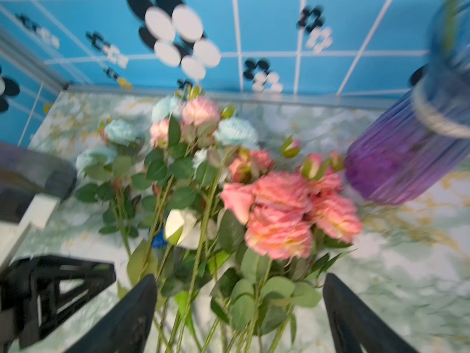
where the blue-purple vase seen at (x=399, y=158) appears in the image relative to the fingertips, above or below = above
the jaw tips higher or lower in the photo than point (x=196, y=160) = lower
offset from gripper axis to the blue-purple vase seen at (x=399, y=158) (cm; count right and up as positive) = (+17.5, +0.6)
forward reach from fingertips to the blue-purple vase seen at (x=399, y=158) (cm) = 13.5
